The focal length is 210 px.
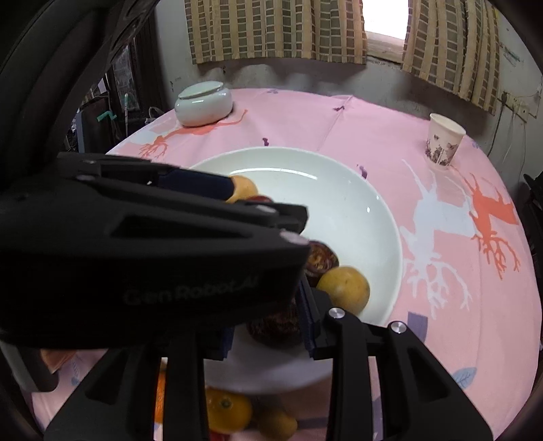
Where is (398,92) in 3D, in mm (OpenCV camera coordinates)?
(582, -581, 665)

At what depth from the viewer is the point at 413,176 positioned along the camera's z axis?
0.252 m

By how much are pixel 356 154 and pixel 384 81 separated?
2.431ft

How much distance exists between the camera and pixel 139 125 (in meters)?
1.176

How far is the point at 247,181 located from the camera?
0.695ft

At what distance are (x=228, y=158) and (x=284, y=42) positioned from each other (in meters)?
0.813

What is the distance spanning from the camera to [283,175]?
0.804ft

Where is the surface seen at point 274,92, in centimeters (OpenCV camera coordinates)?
(1.7, -37.9, 52.7)

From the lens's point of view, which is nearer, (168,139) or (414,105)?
(168,139)

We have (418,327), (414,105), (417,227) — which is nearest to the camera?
(418,327)

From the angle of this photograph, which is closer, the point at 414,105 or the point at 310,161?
the point at 310,161

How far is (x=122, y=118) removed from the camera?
120.6 cm

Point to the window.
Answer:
(385, 34)

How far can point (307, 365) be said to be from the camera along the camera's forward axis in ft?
0.363

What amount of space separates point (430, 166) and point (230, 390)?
39.4 cm

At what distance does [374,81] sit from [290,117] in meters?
0.671

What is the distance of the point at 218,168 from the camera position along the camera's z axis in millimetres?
250

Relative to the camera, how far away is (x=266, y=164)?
25.2 cm
